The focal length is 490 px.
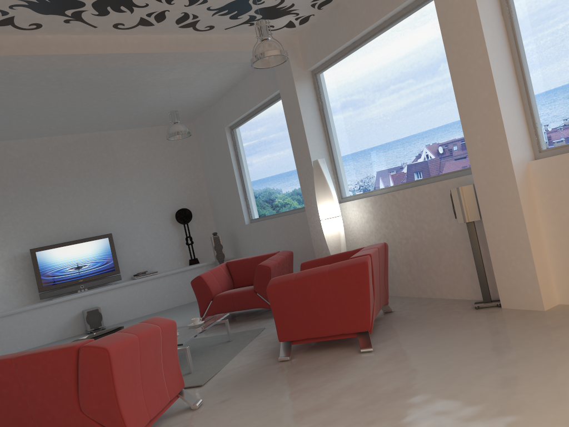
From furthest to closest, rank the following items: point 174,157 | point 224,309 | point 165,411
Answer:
point 174,157 → point 224,309 → point 165,411

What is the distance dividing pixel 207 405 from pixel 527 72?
3.63 metres

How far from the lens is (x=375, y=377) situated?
10.8 ft

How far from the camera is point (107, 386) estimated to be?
8.89 ft

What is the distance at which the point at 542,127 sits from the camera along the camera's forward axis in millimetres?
4044

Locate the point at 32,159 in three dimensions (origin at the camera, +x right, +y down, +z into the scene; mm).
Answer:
(-4457, -958, 8716)

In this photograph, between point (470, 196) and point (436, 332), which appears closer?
point (436, 332)

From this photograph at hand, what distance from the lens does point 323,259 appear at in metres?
5.04

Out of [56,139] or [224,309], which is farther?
[56,139]

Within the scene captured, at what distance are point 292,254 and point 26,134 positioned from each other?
5178 mm

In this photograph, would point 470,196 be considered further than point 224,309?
No

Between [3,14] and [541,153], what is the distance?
4835 mm

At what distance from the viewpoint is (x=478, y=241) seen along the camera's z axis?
4.44m

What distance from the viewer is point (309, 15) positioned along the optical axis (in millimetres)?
5952

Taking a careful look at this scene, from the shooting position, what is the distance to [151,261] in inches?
375

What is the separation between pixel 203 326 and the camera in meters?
4.92

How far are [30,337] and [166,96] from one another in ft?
14.6

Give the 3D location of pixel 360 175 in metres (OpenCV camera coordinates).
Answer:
(0.95, -0.47, 6.12)

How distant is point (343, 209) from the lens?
20.8 feet

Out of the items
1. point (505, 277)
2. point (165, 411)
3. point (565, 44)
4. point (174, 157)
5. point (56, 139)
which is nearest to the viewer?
point (165, 411)

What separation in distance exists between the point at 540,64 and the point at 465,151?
1.03m

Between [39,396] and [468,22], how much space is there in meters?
4.12

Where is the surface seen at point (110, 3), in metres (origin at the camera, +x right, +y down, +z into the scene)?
(-1.64, -1.98, 4.64)
